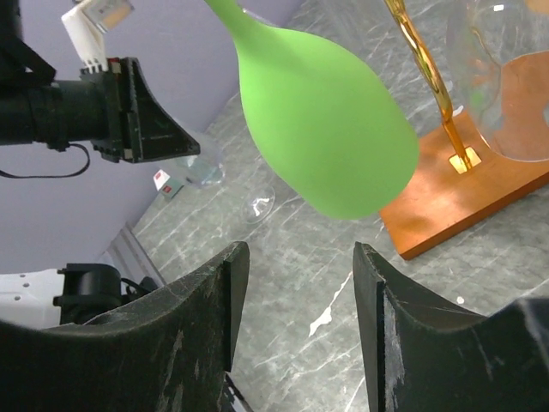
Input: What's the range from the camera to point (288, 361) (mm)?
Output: 412 mm, roughly.
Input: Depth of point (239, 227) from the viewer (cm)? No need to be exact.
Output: 58 cm.
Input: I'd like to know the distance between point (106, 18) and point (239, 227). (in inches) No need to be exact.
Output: Close to 13 in.
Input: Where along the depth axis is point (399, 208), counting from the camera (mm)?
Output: Close to 390 mm.
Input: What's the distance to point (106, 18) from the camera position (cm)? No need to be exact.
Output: 35 cm.
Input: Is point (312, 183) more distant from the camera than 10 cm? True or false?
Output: true
